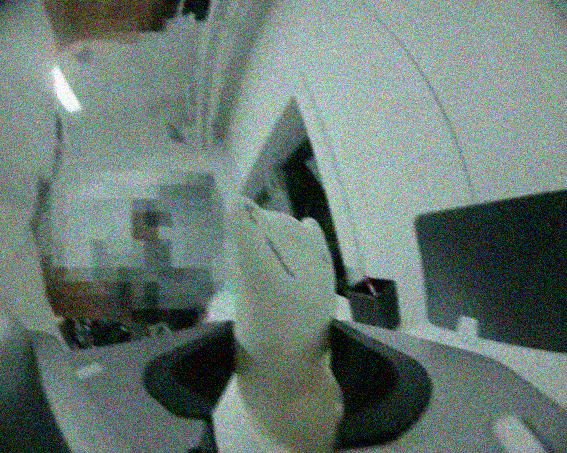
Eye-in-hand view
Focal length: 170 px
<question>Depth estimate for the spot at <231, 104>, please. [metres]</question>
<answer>I'd say 1.87 m.</answer>
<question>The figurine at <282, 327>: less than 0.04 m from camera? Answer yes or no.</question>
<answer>No.</answer>
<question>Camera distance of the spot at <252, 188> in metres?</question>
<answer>I'd estimate 2.24 m.</answer>
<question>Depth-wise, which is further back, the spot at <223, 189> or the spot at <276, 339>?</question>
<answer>The more distant is the spot at <223, 189>.</answer>
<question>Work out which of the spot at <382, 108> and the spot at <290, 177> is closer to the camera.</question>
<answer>The spot at <382, 108>, I think.</answer>
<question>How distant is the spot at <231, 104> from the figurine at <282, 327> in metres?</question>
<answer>Straight line: 2.54 m.</answer>
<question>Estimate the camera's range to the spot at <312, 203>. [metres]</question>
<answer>Roughly 1.54 m.</answer>
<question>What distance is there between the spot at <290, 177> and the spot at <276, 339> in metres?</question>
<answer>Somewhere around 1.55 m.</answer>
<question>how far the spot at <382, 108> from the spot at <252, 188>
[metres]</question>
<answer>Roughly 1.95 m.</answer>
